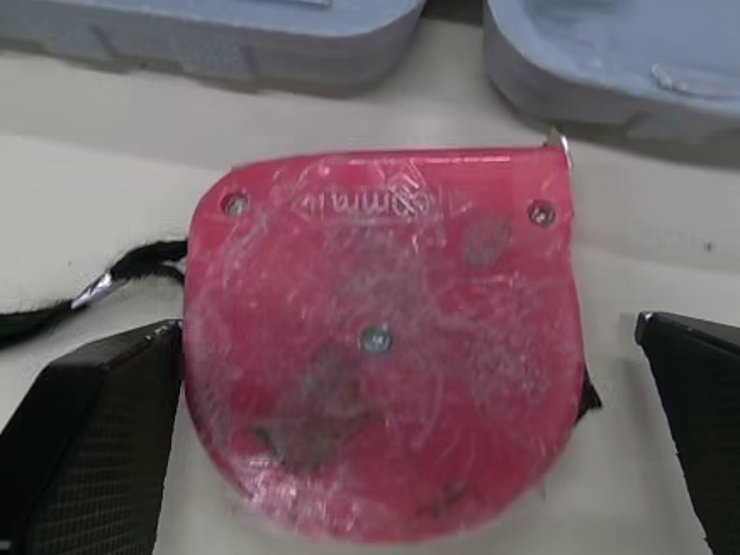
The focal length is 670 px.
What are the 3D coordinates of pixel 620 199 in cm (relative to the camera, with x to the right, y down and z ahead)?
(4.2, -1.3, 11.2)

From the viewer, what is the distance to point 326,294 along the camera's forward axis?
0.297 feet

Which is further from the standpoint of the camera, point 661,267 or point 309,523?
point 661,267

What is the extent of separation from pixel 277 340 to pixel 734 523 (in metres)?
0.06

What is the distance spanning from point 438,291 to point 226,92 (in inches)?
2.19

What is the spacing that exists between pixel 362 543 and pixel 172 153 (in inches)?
2.75

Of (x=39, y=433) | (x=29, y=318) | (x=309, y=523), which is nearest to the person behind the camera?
(x=39, y=433)

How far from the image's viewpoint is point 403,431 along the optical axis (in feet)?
0.29

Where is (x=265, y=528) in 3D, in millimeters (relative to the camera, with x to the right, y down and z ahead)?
(-15, 37, 98)

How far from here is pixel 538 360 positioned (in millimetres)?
90

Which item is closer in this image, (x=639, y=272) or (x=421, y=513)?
(x=421, y=513)

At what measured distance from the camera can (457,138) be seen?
0.11 meters

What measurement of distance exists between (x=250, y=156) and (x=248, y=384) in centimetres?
4.3

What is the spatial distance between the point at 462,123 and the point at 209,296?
53 millimetres

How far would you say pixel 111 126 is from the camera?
0.11 m

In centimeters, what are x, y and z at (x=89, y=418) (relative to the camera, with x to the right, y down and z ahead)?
(-2.9, 1.4, 6.7)

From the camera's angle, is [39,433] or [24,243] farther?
[24,243]

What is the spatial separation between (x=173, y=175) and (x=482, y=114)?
5.4 centimetres

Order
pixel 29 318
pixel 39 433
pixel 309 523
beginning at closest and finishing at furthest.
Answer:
1. pixel 39 433
2. pixel 309 523
3. pixel 29 318

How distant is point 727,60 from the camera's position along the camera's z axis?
0.11 metres

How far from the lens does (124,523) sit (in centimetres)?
7.6

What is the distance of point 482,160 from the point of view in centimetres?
9.3

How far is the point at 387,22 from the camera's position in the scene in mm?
99
